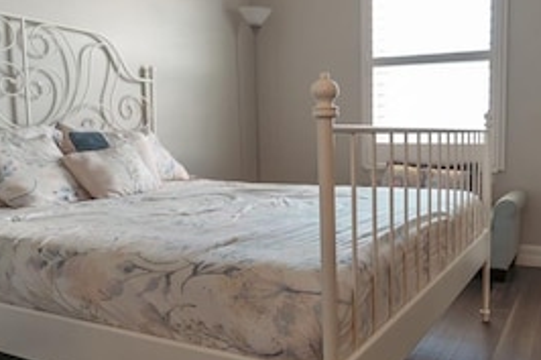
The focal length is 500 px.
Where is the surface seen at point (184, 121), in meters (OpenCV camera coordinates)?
(-0.56, -0.41, 3.69)

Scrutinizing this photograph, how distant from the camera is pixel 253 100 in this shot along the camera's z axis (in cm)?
422

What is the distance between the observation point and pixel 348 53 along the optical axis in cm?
375

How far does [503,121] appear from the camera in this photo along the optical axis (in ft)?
10.4

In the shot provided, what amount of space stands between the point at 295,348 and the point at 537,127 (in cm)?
274

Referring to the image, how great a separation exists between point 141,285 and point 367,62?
2.83 metres

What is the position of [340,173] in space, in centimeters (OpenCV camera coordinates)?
(56, -5, 374)

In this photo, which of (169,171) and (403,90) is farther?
(403,90)

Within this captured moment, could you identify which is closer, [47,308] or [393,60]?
[47,308]

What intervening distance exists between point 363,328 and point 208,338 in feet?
1.15

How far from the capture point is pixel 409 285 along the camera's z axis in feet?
4.58

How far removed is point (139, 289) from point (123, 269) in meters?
0.08

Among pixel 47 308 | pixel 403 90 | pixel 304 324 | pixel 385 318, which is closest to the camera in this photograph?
pixel 304 324

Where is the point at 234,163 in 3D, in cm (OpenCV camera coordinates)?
(-23, -13, 407)

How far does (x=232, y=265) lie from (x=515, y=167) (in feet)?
8.84

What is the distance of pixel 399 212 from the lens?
1.64 metres

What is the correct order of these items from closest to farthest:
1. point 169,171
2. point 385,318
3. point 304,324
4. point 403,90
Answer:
point 304,324, point 385,318, point 169,171, point 403,90

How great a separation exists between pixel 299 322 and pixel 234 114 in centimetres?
316

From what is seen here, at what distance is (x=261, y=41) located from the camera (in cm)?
418

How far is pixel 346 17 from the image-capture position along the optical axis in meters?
3.74

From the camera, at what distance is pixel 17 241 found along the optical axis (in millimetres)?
1579

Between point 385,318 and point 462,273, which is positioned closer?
point 385,318

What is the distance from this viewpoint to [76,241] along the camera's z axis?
1.48 metres
